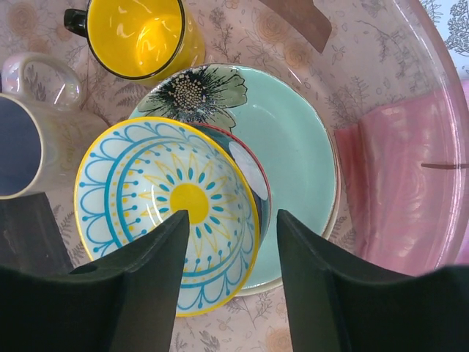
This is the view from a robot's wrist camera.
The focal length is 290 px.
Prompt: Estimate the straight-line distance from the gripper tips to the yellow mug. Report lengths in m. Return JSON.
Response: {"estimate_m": 0.25}

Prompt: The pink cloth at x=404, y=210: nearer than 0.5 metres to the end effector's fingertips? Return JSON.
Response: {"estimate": true}

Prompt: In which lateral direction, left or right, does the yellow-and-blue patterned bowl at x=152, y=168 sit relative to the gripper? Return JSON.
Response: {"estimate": "left"}

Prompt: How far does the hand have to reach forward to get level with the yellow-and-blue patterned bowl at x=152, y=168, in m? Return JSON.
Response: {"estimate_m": 0.06}

